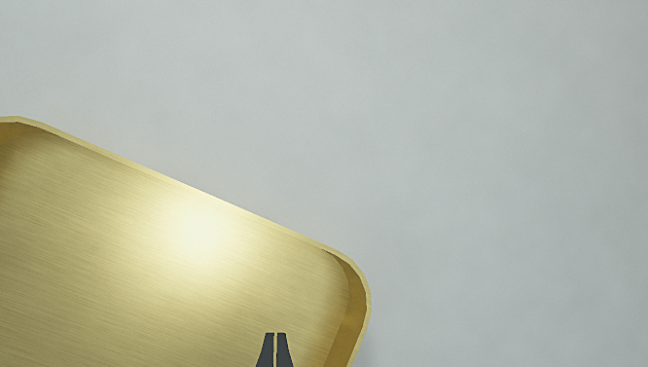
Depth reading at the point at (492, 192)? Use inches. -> ~9.5 inches
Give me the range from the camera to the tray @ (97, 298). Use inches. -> ~7.4 inches
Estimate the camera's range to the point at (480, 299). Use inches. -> ~9.3 inches
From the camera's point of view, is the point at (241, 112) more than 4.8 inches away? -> yes
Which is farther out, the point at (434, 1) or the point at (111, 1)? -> the point at (434, 1)
